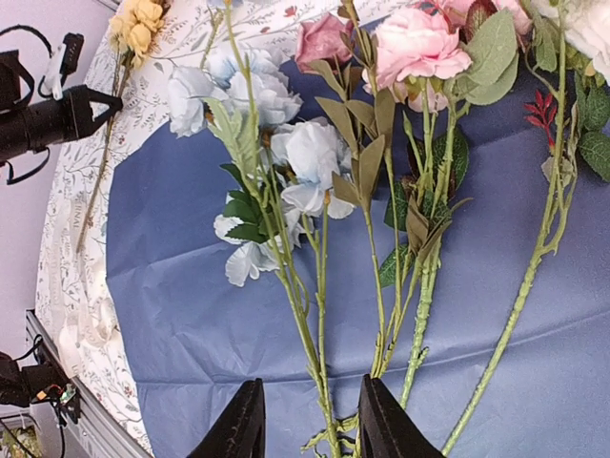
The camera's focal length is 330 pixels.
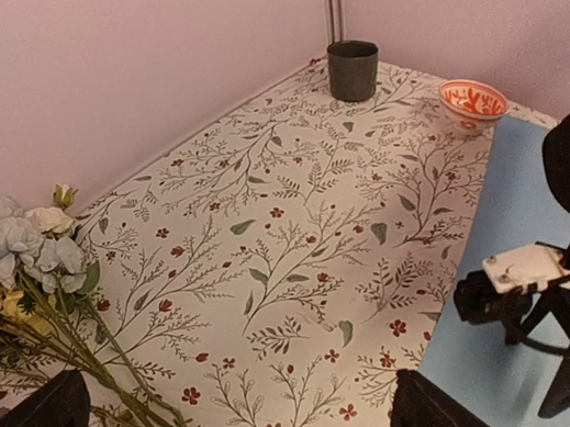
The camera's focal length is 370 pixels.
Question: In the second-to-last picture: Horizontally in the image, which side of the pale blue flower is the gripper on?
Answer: right

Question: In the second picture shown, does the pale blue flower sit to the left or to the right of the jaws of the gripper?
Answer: left

